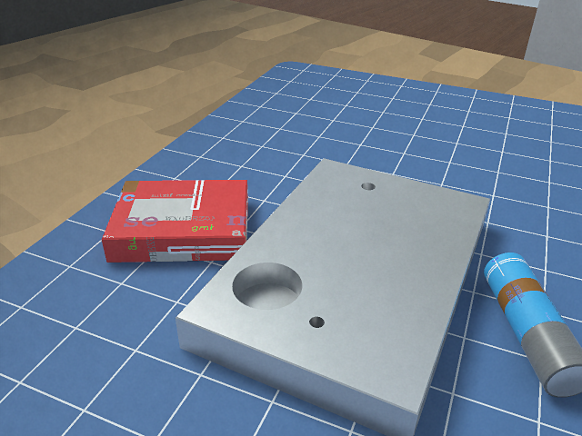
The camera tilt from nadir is 55 degrees.
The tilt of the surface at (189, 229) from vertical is 90 degrees.
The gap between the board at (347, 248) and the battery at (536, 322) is 0.3 in.
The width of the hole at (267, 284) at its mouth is 1.3 in.
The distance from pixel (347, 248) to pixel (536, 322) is 3.6 in.
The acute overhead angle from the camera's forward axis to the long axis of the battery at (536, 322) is 3 degrees.
